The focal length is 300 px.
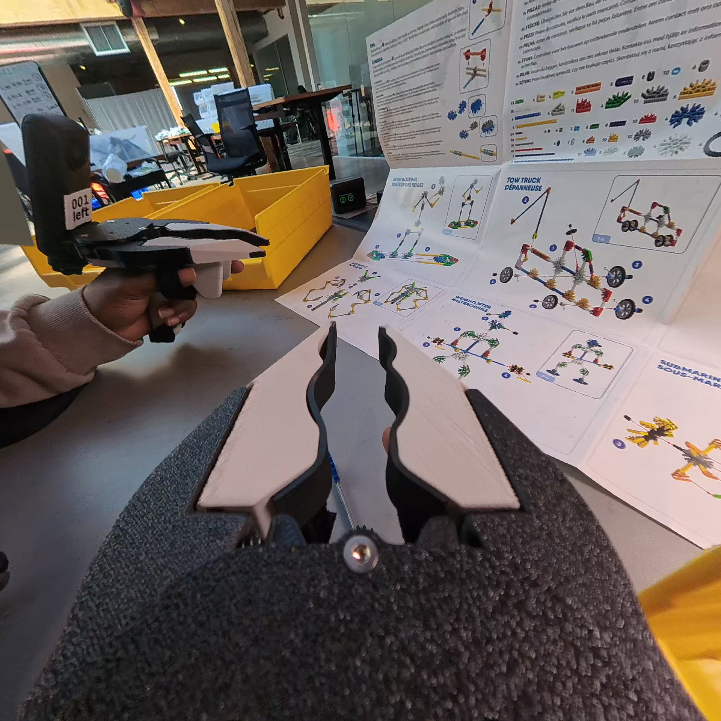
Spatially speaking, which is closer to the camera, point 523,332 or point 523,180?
point 523,332

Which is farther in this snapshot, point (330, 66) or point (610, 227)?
point (330, 66)

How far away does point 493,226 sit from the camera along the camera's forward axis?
345 mm

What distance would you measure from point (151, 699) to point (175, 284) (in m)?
0.310

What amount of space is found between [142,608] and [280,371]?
0.216ft

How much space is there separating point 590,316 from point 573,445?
150 millimetres

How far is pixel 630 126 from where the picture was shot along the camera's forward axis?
236 millimetres

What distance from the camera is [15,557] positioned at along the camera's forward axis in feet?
0.665

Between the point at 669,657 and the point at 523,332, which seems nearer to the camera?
the point at 669,657

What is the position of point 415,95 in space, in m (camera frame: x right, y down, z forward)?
(0.064, -0.310, 0.354)

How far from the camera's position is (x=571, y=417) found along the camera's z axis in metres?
0.211

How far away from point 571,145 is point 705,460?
0.877 ft

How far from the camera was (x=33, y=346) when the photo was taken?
10.96 inches

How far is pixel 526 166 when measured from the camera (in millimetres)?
304

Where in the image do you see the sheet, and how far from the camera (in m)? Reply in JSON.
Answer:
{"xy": [566, 312], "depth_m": 0.293}

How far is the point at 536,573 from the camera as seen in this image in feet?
0.173

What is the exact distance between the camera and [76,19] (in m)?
4.820

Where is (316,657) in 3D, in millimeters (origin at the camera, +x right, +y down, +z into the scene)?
(-6, 40, 41)
